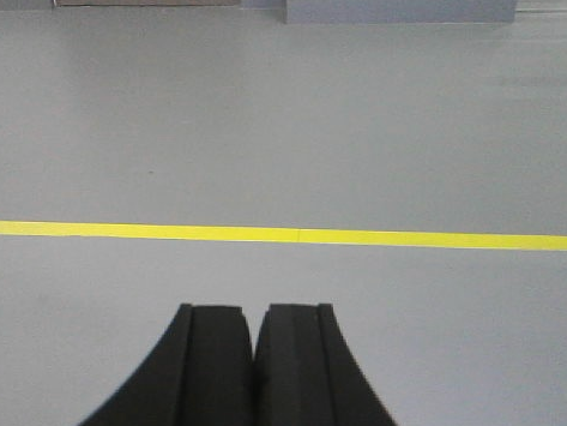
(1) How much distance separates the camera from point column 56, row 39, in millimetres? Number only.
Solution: 2613
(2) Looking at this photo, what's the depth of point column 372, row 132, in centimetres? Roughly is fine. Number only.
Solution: 187
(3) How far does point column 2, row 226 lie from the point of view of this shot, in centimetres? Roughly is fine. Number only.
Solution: 155
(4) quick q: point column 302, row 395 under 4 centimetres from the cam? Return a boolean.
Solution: False
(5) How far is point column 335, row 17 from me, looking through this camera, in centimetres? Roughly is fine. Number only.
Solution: 261
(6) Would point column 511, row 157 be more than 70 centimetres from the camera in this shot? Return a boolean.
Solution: True
